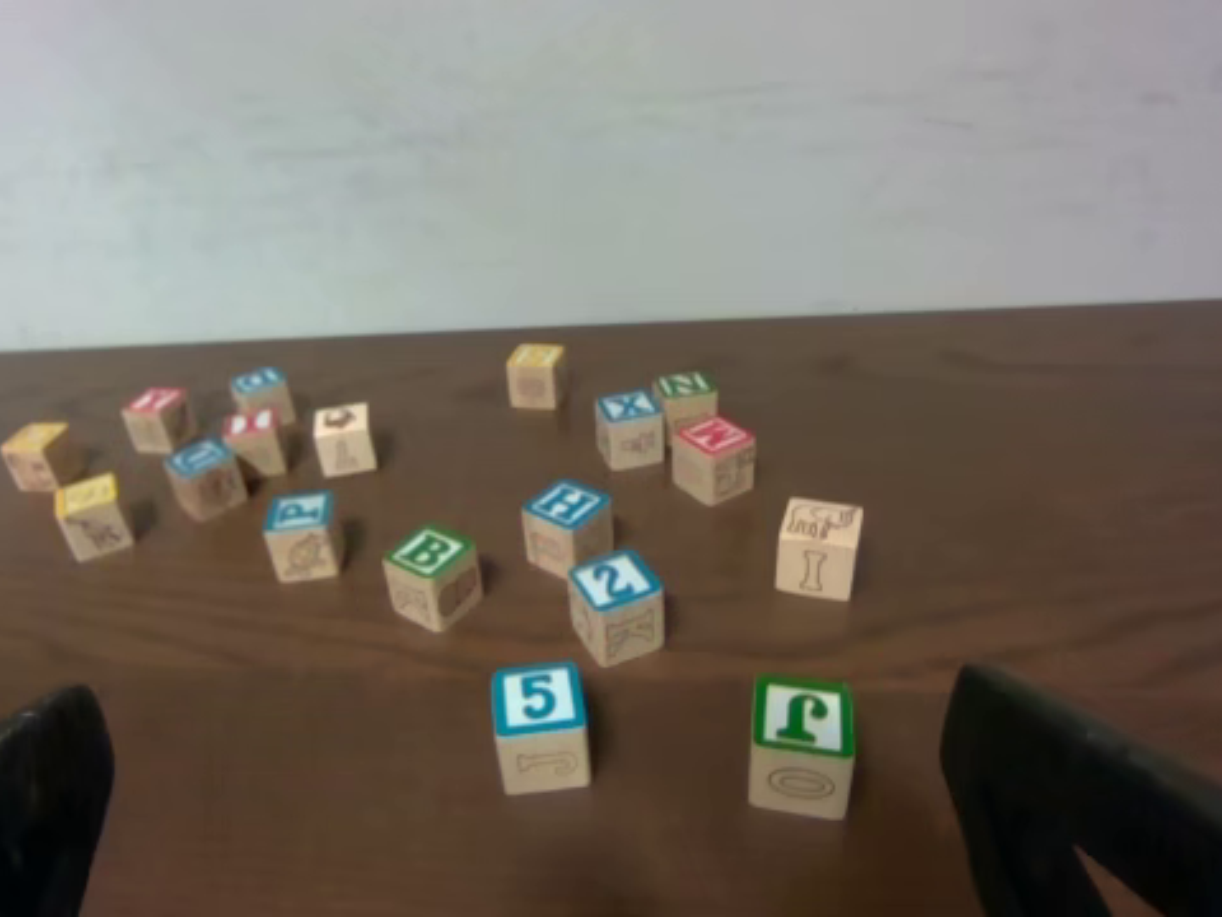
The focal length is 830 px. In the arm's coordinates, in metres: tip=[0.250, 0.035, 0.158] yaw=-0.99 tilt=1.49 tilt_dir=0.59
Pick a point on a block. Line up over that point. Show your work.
Block: at (803, 742)
Where the gripper would land: below the image
Offset right in the image ~ 0.073 m
Offset up in the image ~ 0.111 m
Image right, in the arm's axes = (cos(yaw), sin(yaw)) = (cos(-0.99), sin(-0.99)) = (0.549, -0.836)
Image up, in the arm's axes = (-sin(yaw), cos(yaw)) = (0.836, 0.549)
Move = offset right * image right + offset up * image up = 0.073 * (0.549, -0.836) + 0.111 * (0.836, 0.549) = (0.133, 0.000) m
Goal = tip + move = (0.250, 0.035) + (0.133, 0.000) = (0.383, 0.035) m
Distance to move = sqrt(0.133**2 + 0.000**2) = 0.133 m
Lined up before the move (within 0.02 m)? 0.133 >= 0.02, so no
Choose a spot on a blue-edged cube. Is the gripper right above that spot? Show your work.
Blue-edged cube: at (571, 510)
Where the gripper would land: below the image
Offset right in the image ~ 0.011 m
Offset up in the image ~ 0.239 m
Image right, in the arm's axes = (cos(yaw), sin(yaw)) = (cos(-0.99), sin(-0.99)) = (0.549, -0.836)
Image up, in the arm's axes = (-sin(yaw), cos(yaw)) = (0.836, 0.549)
Move = offset right * image right + offset up * image up = 0.011 * (0.549, -0.836) + 0.239 * (0.836, 0.549) = (0.206, 0.122) m
Goal = tip + move = (0.250, 0.035) + (0.206, 0.122) = (0.456, 0.157) m
Distance to move = sqrt(0.206**2 + 0.122**2) = 0.239 m
Lined up (within 0.02 m)? 0.239 >= 0.02, so no
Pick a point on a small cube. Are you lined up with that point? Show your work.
Small cube: at (818, 536)
Where the gripper would land: below the image
Offset right in the image ~ 0.108 m
Offset up in the image ~ 0.209 m
Image right, in the arm's axes = (cos(yaw), sin(yaw)) = (cos(-0.99), sin(-0.99)) = (0.549, -0.836)
Image up, in the arm's axes = (-sin(yaw), cos(yaw)) = (0.836, 0.549)
Move = offset right * image right + offset up * image up = 0.108 * (0.549, -0.836) + 0.209 * (0.836, 0.549) = (0.234, 0.024) m
Goal = tip + move = (0.250, 0.035) + (0.234, 0.024) = (0.484, 0.059) m
Distance to move = sqrt(0.234**2 + 0.024**2) = 0.235 m
Lined up (within 0.02 m)? 0.235 >= 0.02, so no
